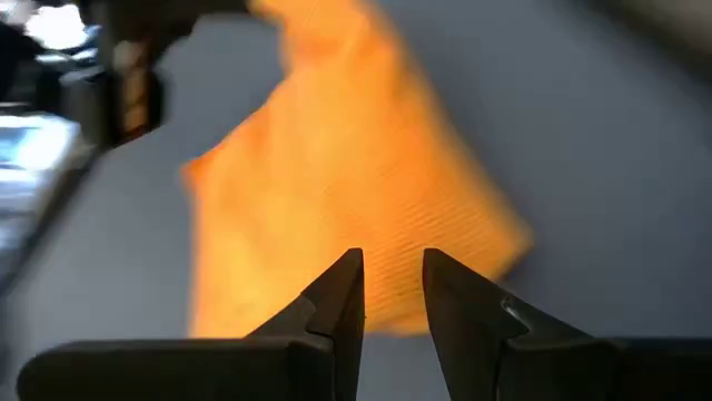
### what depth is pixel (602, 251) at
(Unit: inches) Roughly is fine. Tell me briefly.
Roughly 4 inches from the viewpoint.

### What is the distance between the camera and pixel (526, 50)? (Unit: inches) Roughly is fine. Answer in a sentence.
Pixel (526, 50) sits about 6 inches away.

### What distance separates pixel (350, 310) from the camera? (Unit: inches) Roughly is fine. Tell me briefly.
Estimated at 3 inches.

